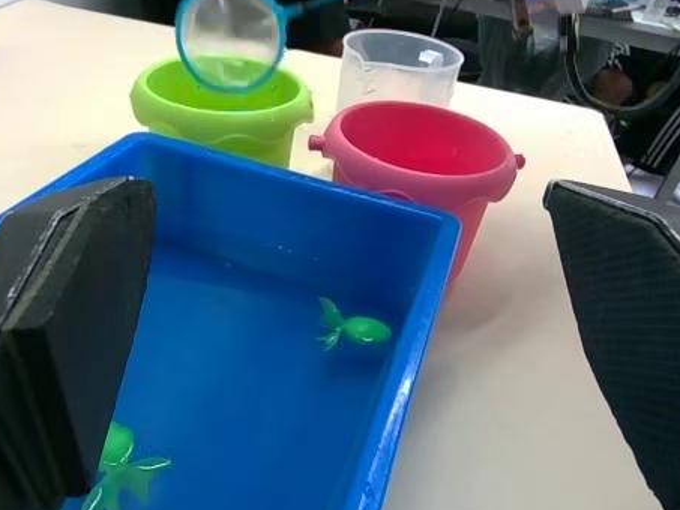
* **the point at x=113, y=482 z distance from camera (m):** 0.217
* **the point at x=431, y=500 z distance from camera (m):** 0.243
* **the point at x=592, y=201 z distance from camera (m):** 0.086
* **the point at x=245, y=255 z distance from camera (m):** 0.331
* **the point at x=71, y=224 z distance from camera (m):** 0.068
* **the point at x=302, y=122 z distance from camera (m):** 0.358
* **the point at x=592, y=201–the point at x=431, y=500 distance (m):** 0.190
